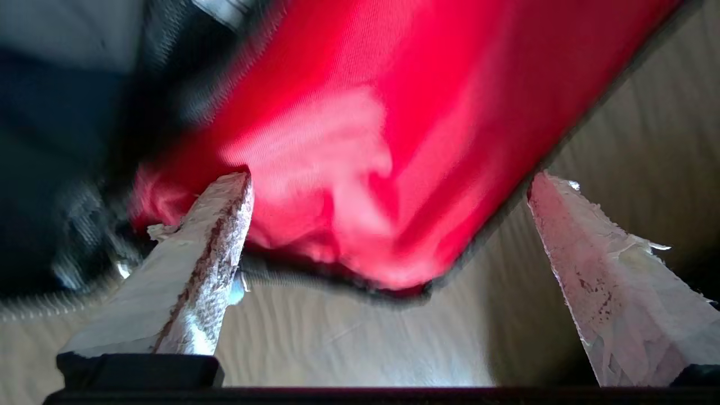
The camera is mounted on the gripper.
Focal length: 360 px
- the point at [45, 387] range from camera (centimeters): 25
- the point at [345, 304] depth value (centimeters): 26
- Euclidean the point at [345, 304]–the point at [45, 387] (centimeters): 21
